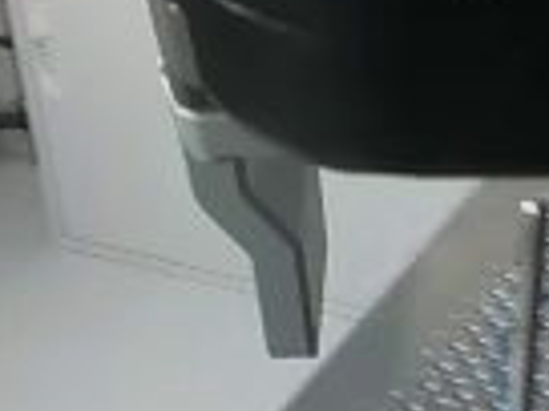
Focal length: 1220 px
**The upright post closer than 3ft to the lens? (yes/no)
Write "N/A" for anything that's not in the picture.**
Yes.

